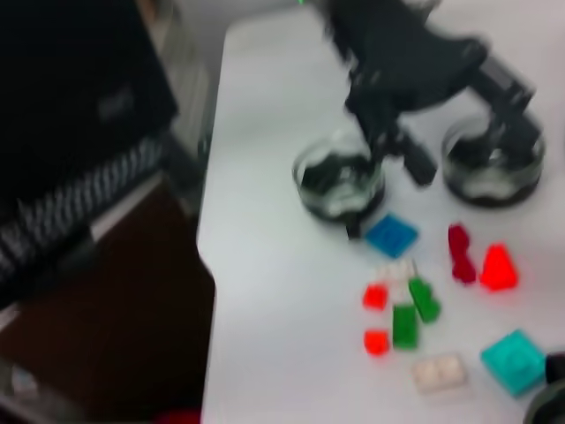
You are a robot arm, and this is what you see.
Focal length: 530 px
<question>What's the depth to the teal block at pixel (515, 361)?</question>
<answer>Maybe 33.9 centimetres.</answer>
<question>Give your best guess for how wide the teal block at pixel (515, 361) is.</question>
<answer>Approximately 3.4 centimetres.</answer>
